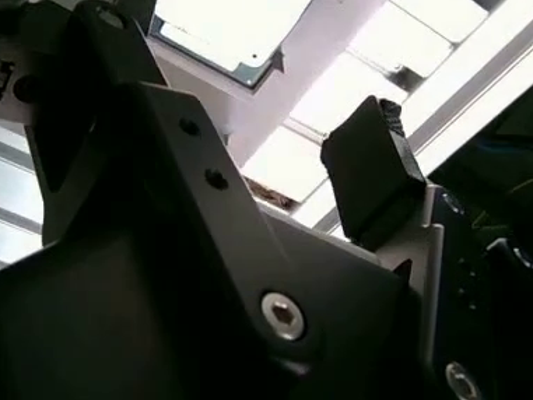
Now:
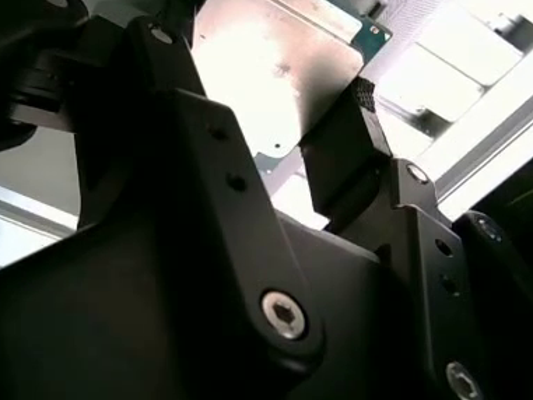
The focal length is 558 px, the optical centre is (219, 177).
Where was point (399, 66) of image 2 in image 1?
[374, 22]
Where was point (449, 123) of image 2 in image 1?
[423, 79]
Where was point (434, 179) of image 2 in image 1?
[410, 133]
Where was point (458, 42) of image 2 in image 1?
[429, 1]
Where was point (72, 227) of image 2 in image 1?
hidden
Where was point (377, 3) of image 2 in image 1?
out of view
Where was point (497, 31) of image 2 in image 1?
out of view
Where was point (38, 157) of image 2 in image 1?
hidden
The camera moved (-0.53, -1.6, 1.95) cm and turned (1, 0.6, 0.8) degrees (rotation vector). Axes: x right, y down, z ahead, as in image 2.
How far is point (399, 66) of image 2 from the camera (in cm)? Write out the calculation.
Same point in image 1: (374, 22)
Lens distortion: small
With the camera's turn undone = (374, 22) rotated by (-1, -0.6, -0.8) degrees = (365, 31)
Shift in y = 31 − 66 = -35 px
Pixels from centre = 31 − 177 = -146 px
Depth = (focal length × move down − pixels from centre × move ahead) ÷ shift = (558 × (-1.6) − (-146) × 1.95) ÷ (-35) = (-892.8 − (-284.7)) ÷ (-35) = -608.1 ÷ (-35) = 17.4 cm
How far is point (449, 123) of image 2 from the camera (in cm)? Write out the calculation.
Same point in image 1: (423, 79)
Lens distortion: small
With the camera's turn undone = (423, 79) rotated by (-1, -0.6, -0.8) degrees = (415, 87)
Shift in y = 87 − 123 = -36 px
Pixels from centre = 87 − 177 = -90 px
Depth = (focal length × move down − pixels from centre × move ahead) ÷ shift = (558 × (-1.6) − (-90) × 1.95) ÷ (-36) = (-892.8 − (-175.5)) ÷ (-36) = -717.3 ÷ (-36) = 19.9 cm
